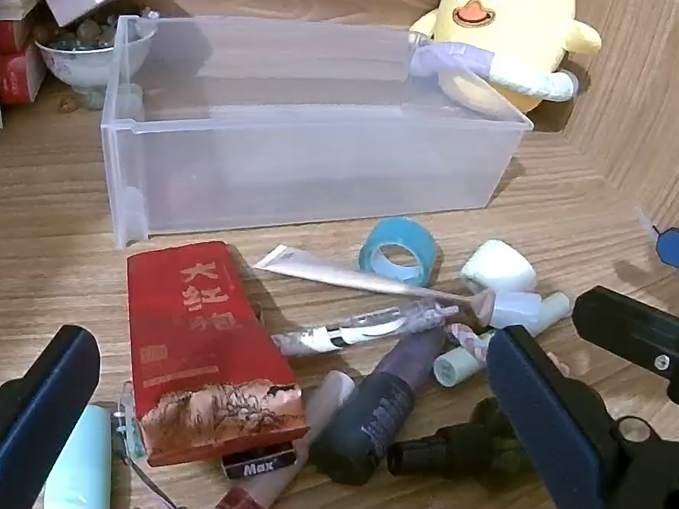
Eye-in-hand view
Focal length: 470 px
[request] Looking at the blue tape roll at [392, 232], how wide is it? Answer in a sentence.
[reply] The blue tape roll at [392, 232] measures 3.8 centimeters across.
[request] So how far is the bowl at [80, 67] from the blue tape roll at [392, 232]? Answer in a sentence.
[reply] The direct distance between the bowl at [80, 67] and the blue tape roll at [392, 232] works out to 26.7 centimeters.
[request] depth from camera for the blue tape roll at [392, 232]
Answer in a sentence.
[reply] Seen from the camera, the blue tape roll at [392, 232] lies at a depth of 23.7 centimeters.
